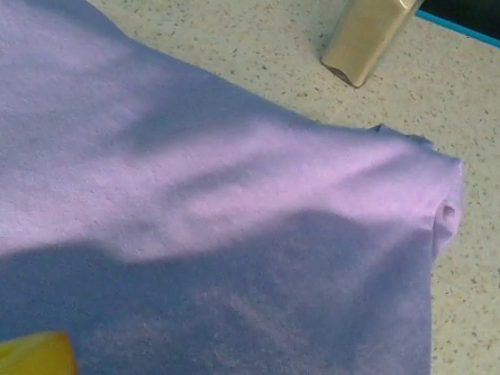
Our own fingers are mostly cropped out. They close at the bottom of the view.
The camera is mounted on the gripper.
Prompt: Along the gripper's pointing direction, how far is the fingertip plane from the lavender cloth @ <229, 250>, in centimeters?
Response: 5.9 cm

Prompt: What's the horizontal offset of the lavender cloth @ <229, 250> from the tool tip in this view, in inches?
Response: 0.8 in to the left

